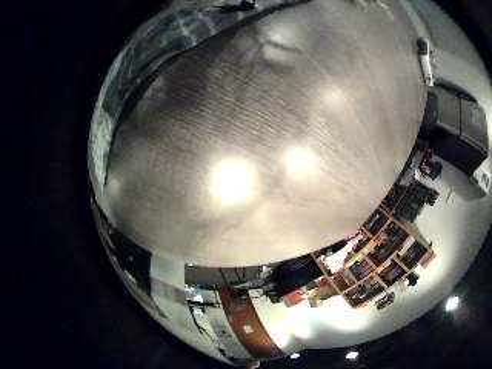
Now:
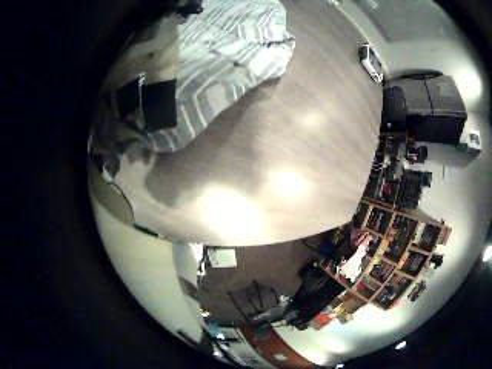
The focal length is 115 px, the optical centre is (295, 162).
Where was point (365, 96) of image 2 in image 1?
[417, 97]
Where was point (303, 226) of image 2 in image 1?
[305, 248]
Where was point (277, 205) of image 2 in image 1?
[279, 237]
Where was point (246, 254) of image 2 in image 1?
hidden
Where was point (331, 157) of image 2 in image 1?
[366, 176]
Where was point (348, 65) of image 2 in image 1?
[409, 53]
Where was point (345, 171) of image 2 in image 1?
[372, 190]
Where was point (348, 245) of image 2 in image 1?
hidden
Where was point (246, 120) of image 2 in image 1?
[234, 104]
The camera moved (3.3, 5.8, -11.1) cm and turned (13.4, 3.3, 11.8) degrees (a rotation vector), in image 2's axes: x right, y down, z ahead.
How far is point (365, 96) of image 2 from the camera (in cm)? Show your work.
In image 1: (417, 97)
Lens distortion: too large to triangulate
Estimated depth ≈ 39.0 cm
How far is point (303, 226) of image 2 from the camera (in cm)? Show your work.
In image 1: (305, 248)
Lens distortion: too large to triangulate
Estimated depth ≈ 28.2 cm
